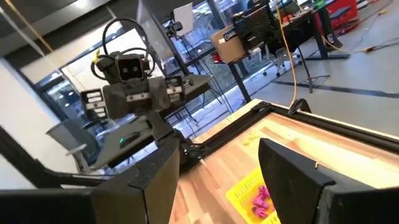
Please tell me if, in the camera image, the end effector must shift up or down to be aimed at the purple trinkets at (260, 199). It has to go down to point at the purple trinkets at (260, 199).
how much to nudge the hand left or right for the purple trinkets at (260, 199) About 4.2in to the right, I think.
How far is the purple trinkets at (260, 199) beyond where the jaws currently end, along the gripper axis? The purple trinkets at (260, 199): 9.1in.
